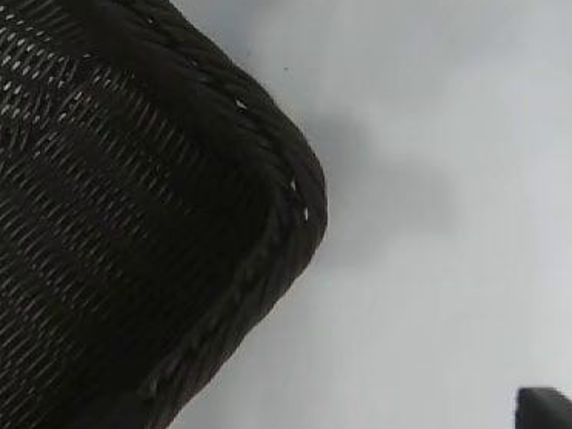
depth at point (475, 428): 0.295 meters
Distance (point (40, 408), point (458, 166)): 0.208 meters
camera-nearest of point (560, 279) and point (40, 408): Point (560, 279)
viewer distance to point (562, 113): 0.304 meters
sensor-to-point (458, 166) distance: 0.313 meters
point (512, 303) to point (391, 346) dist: 0.050 meters
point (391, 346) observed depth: 0.309 meters
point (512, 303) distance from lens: 0.299 meters
